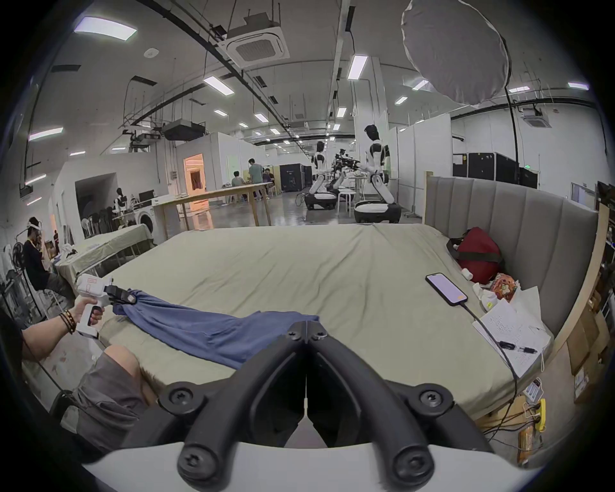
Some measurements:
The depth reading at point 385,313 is 0.42 meters.
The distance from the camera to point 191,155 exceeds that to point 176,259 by 5.23 meters.
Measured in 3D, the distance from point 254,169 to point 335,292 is 6.36 meters.
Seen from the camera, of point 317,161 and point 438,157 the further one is point 317,161.
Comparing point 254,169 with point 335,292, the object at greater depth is point 254,169.
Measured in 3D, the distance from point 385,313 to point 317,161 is 3.74 meters.
